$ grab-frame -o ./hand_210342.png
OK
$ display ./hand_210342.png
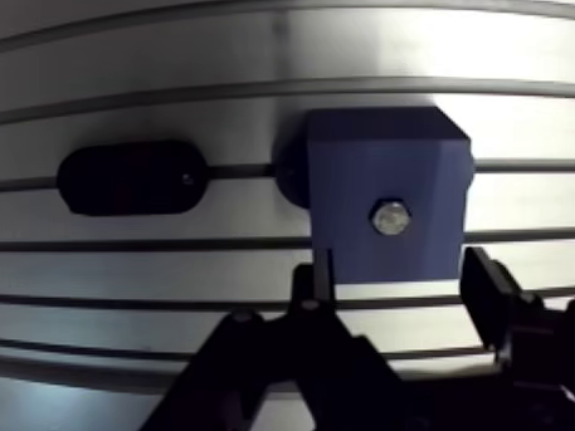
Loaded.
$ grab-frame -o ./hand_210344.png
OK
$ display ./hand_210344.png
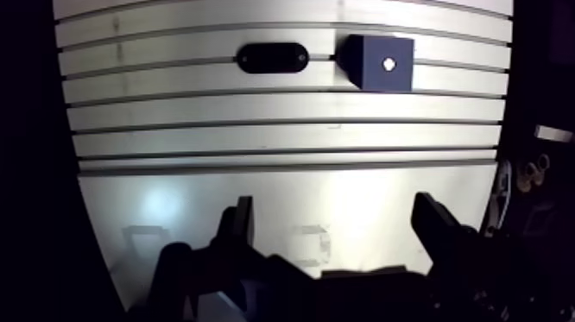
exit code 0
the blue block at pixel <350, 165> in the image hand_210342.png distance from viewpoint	21.5 cm
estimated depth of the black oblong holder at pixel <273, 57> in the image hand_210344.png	46.0 cm
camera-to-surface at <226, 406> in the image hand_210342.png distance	10.2 cm
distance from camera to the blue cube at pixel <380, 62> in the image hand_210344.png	41.8 cm
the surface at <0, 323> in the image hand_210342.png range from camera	36.8 cm
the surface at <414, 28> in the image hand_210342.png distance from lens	24.9 cm
